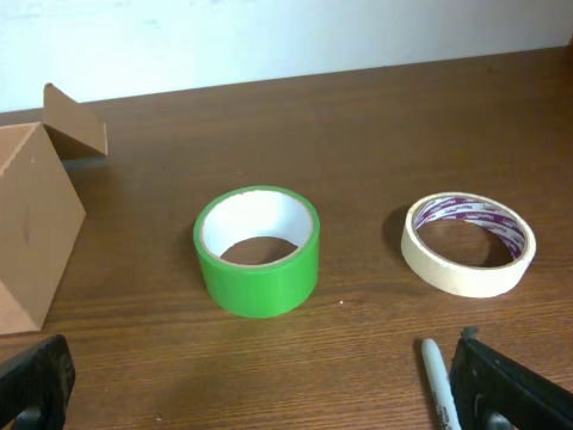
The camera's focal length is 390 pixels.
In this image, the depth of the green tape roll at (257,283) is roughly 251 millimeters.
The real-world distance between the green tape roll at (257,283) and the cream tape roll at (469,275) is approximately 147 millimeters.
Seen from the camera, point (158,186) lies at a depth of 399 millimeters.
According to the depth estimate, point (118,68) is 554 millimeters from the camera.
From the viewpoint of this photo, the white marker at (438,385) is 233 millimeters away.
